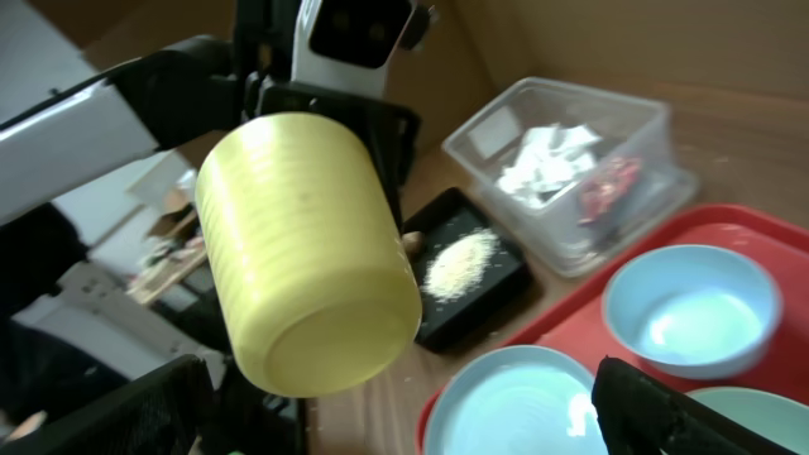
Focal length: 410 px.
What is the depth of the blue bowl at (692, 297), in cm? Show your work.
Physical span ~ 11.4 cm
Opposite edges: (692, 245), (692, 378)
Span in the image = 378 - 245 = 133 px
Depth = focal length * physical span / span in the image = 410 * 11.4 / 133 = 35.1 cm
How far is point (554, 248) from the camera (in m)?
0.505
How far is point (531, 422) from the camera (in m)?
0.383
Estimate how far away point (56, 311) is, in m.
0.356
